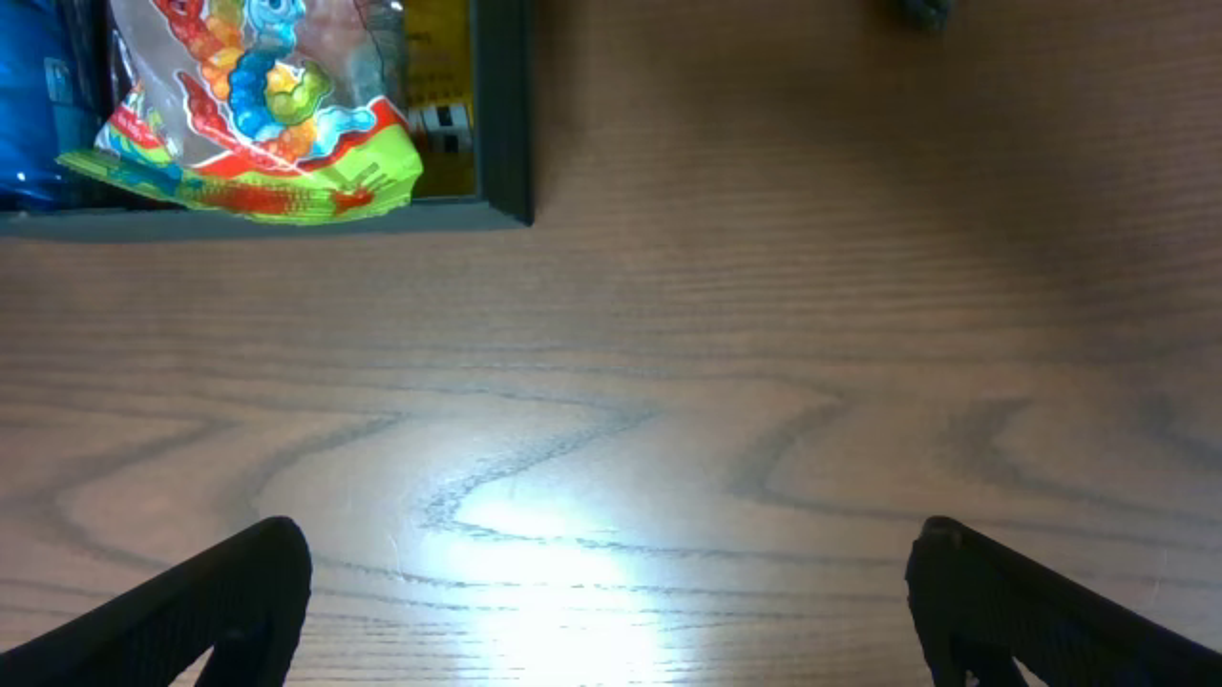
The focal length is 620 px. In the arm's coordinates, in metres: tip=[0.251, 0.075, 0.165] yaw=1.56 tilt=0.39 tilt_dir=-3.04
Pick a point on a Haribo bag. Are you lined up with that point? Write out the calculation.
Haribo bag: at (256, 130)
Where the gripper would land: (625, 404)
Error right in the picture ~ -0.105 m
Error up in the picture ~ 0.092 m
Picture right, in the arm's axes = (cos(yaw), sin(yaw)) = (cos(1.56), sin(1.56)) = (0.011, 1.000)
Picture up, in the arm's axes = (-sin(yaw), cos(yaw)) = (-1.000, 0.011)
Move = error right * picture right + error up * picture up = -0.105 * (0.011, 1.000) + 0.092 * (-1.000, 0.011) = (-0.093, -0.104) m
New position = tip + move = (0.251, 0.075) + (-0.093, -0.104) = (0.158, -0.029) m
Length of the move = sqrt((-0.093)**2 + (-0.104)**2) = 0.140 m
Lined up (within 0.02 m)? 0.140 >= 0.02, so no
